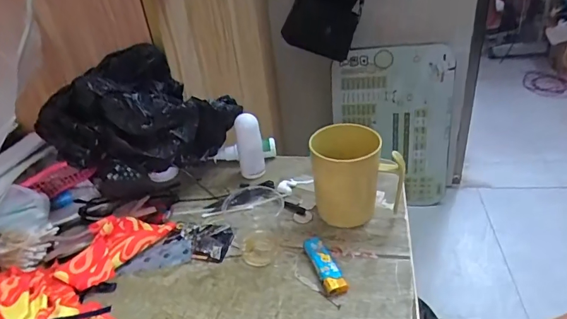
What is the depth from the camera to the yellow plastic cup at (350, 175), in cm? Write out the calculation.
Edges: (350, 123), (350, 228)
Actual size parallel to the image plane ≈ 13.1 cm
Size in pixels = 228 - 123 = 105 px
Focal length ≈ 420 px
Distance = focal length * actual size / size in pixels = 420 * 13.1 / 105 = 52.4 cm
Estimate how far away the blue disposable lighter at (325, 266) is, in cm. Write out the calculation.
Edges: (311, 237), (340, 294)
Actual size parallel to the image plane ≈ 7.3 cm
Size in pixels = sqrt((340 - 311)^2 + (294 - 237)^2) = 64 px
Distance = focal length * actual size / size in pixels = 420 * 7.3 / 64 = 47.9 cm
